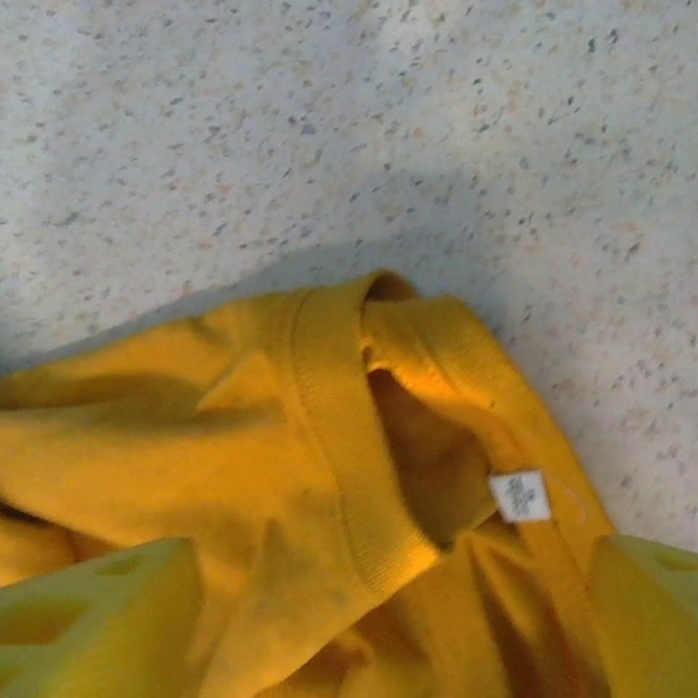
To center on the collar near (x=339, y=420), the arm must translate left.
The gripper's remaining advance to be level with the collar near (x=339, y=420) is 0.064 metres.
